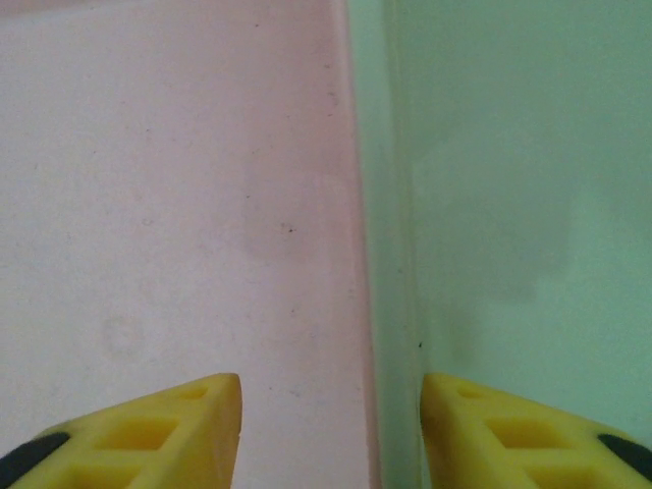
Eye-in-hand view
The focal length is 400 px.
Quick one: depth of the point at (293, 126)? Roughly is fine.
15 cm
Quick one: depth of the point at (320, 60)? Roughly is fine.
15 cm
Quick one: depth of the point at (223, 384)? Roughly is fine.
8 cm
Quick one: depth of the point at (603, 444)? Roughly is fine.
6 cm
Quick one: depth of the point at (97, 56)? Roughly is fine.
16 cm
Quick one: depth of the point at (362, 208)? Roughly is fine.
14 cm
depth of the point at (434, 275)
Roughly is fine.
14 cm
